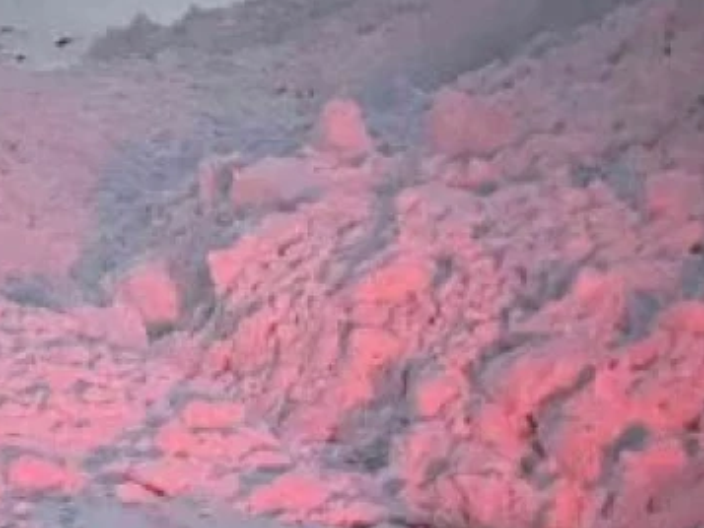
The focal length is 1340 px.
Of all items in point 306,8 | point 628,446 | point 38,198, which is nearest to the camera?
point 628,446

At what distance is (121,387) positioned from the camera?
267 inches

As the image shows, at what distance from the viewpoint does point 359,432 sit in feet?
21.9

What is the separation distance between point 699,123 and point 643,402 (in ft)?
8.80

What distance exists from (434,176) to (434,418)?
2.44 meters

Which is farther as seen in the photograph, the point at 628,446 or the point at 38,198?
the point at 38,198

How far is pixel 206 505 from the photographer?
577cm

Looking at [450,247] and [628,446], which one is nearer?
[628,446]

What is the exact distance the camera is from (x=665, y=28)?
9.49 metres

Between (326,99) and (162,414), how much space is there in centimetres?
572

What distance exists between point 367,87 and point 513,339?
551 centimetres

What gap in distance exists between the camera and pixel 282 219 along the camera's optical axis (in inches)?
323

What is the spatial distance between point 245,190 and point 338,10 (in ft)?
19.8

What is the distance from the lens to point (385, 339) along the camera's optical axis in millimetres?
7026

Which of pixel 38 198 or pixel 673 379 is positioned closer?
pixel 673 379

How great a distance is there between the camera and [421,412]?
6540mm

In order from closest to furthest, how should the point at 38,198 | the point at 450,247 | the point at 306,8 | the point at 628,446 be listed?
the point at 628,446 → the point at 450,247 → the point at 38,198 → the point at 306,8

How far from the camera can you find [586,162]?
8.26m

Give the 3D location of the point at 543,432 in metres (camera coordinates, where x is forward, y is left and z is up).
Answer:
(6.18, -0.82, -0.75)

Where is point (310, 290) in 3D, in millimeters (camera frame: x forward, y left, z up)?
(7485, 239, -149)

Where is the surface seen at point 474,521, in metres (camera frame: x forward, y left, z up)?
(5.91, -0.51, -1.11)

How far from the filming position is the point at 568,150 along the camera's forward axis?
27.6 feet

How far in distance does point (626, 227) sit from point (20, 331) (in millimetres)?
3219
